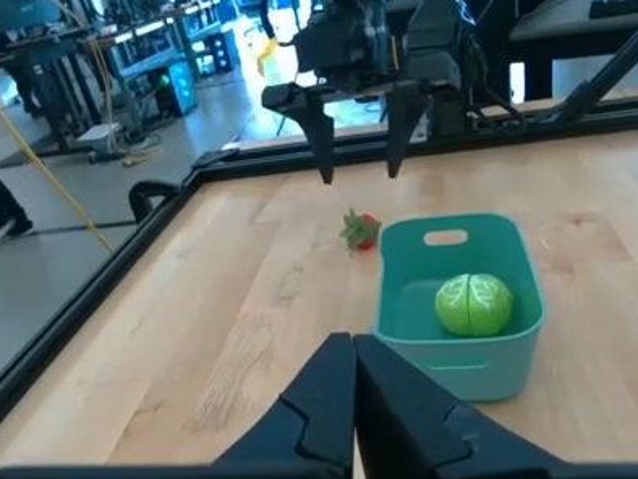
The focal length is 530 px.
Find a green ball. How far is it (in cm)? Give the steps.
Pixel: (475, 296)
Endpoints: (436, 305), (512, 305)
Apparent size = 512 − 436 = 76 px
Actual size ≈ 5.0 cm
Distance = focal length × actual size / apparent size = 530 × 5.0 / 76 = 34.9 cm
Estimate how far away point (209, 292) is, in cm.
50.8
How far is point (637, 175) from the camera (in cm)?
53.5
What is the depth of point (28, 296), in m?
2.384
